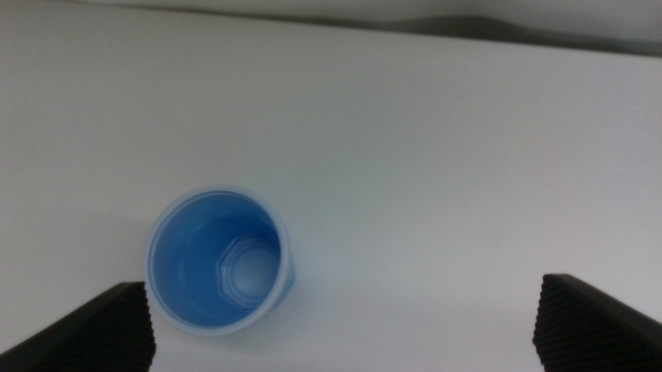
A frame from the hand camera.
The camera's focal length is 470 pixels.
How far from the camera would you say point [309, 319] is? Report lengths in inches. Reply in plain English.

I'd say 11.5 in.

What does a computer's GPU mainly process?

Graphics and parallel calculations

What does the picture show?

A blue cup stands on a plain pale surface, with two dark gripper fingers at the lower edges of the view.

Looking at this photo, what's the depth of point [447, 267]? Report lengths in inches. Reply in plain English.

Somewhere near 11.5 in.

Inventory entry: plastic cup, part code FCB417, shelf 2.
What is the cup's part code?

The part code is FCB417.

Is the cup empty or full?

The cup is empty.

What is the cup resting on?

A pale, flat surface

